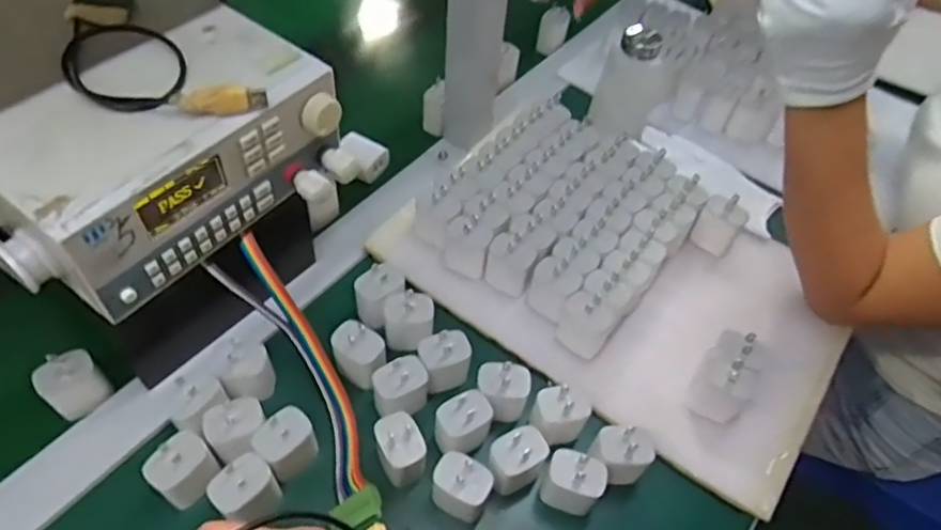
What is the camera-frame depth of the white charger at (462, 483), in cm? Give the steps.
Opposite edges: (473, 459), (446, 513)
True span across the view ≈ 4.5 cm
Apparent span = √((473 − 446)² + (513 − 459)²) = 60 px
Focal length ≈ 640 px
Distance = focal length × true span ÷ apparent span = 640 × 4.5 ÷ 60 = 48.0 cm
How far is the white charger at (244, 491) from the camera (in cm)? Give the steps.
Opposite edges: (214, 507), (270, 467)
True span across the view ≈ 4.8 cm
Apparent span = √((270 − 214)² + (507 − 467)²) = 69 px
Distance = focal length × true span ÷ apparent span = 640 × 4.8 ÷ 69 = 44.5 cm
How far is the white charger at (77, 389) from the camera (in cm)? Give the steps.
Opposite edges: (47, 355), (90, 412)
True span across the view ≈ 5.6 cm
Apparent span = √((90 − 47)² + (412 − 355)²) = 71 px
Distance = focal length × true span ÷ apparent span = 640 × 5.6 ÷ 71 = 50.5 cm
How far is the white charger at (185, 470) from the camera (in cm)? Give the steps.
Opposite edges: (204, 440), (157, 491)
True span across the view ≈ 5.0 cm
Apparent span = √((204 − 157)² + (491 − 440)²) = 69 px
Distance = focal length × true span ÷ apparent span = 640 × 5.0 ÷ 69 = 46.4 cm
